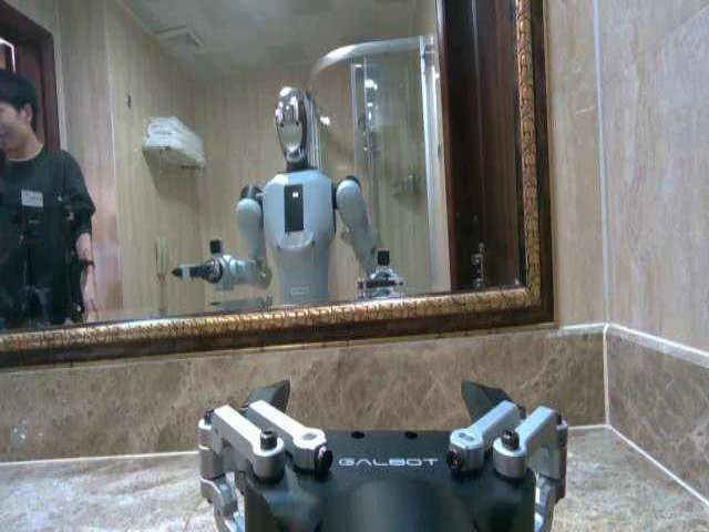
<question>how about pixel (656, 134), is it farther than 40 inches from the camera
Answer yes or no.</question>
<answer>no</answer>
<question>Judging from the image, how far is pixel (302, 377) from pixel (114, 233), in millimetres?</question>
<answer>roughly 2006 millimetres</answer>
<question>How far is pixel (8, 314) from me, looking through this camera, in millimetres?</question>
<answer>roughly 1376 millimetres</answer>
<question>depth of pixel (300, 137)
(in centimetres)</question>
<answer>roughly 136.2 centimetres</answer>
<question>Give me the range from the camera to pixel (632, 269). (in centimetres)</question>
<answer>roughly 51.4 centimetres</answer>
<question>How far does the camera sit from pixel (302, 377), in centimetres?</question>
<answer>roughly 59.7 centimetres</answer>
